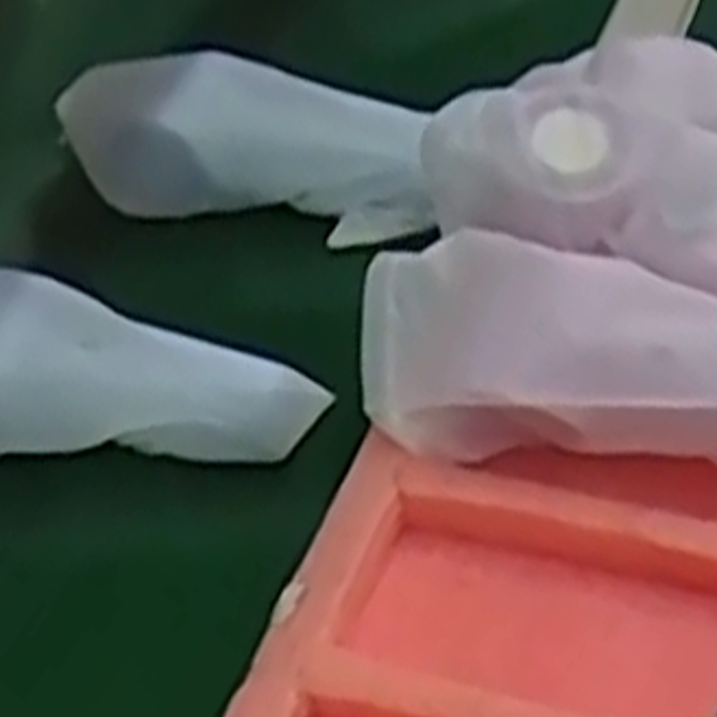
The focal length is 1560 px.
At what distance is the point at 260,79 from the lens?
2.375 feet

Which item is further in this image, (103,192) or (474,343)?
(103,192)

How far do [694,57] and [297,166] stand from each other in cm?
18.8

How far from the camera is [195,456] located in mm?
598

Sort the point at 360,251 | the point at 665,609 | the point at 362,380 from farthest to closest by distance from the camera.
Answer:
the point at 360,251, the point at 362,380, the point at 665,609

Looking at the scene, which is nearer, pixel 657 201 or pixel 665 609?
pixel 665 609

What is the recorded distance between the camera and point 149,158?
714mm

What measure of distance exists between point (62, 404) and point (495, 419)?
6.71 inches

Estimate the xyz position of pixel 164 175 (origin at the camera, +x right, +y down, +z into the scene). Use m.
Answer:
(-0.087, -0.083, 0.715)

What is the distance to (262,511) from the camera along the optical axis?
0.62 m

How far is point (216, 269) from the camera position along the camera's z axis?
72.3 cm

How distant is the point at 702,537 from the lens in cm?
50.4

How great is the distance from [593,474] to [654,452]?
26 millimetres

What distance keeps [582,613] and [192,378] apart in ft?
0.57

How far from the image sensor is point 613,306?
0.52 metres

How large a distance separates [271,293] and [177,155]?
2.94 inches

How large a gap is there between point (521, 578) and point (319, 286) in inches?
8.87

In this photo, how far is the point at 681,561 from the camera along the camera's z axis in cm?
50.5

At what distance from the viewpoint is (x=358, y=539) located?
52.7cm

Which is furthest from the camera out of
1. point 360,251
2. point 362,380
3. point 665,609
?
point 360,251

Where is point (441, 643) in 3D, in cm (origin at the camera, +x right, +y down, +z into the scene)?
(2.6, 9.0, 49.3)

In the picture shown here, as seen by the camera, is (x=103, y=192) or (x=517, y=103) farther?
(x=103, y=192)

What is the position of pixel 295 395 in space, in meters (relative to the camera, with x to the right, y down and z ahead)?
(-0.023, 0.014, 0.576)
